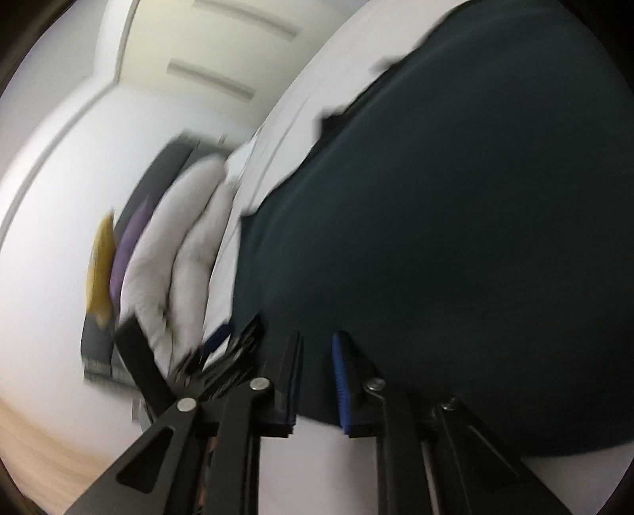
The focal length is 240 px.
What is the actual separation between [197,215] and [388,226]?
2.888 feet

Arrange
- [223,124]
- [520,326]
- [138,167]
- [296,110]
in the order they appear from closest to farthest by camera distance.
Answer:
[520,326]
[296,110]
[138,167]
[223,124]

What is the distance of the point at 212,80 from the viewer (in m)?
1.69

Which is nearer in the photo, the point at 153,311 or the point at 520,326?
the point at 520,326

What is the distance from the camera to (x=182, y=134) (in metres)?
1.73

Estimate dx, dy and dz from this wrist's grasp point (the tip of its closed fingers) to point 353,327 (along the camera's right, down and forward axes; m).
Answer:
(0.020, -0.005, 0.008)

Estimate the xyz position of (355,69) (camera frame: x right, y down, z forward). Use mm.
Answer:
(68, -363, 316)

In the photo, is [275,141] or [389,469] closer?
[389,469]

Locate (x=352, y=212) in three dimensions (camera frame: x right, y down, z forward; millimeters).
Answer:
(24, -40, 158)

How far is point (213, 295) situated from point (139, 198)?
121.4cm

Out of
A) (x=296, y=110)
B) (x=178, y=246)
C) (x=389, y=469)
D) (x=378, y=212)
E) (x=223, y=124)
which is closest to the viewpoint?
(x=389, y=469)

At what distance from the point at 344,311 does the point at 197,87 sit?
9.277 ft

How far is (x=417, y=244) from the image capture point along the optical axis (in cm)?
11.6

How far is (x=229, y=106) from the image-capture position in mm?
1997

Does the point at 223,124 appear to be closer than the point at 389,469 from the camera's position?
No

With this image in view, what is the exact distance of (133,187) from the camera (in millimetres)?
1524

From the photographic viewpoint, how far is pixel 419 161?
0.391 ft

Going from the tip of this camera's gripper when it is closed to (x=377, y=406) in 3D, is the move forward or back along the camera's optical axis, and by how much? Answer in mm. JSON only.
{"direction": "back", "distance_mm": 60}

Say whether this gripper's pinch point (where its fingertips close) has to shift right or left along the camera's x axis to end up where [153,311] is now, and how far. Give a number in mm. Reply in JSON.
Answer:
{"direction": "left", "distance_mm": 493}

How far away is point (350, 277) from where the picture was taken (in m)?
0.15

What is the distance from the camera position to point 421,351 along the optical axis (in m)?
0.10

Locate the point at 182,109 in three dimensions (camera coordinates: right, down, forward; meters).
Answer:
(-1.451, -1.759, 1.886)

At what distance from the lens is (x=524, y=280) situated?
2.69 inches

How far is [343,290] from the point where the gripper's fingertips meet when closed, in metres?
0.04

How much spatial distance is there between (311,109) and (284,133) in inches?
6.97

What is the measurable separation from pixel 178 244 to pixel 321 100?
65.4 cm

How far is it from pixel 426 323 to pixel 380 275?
4.0cm
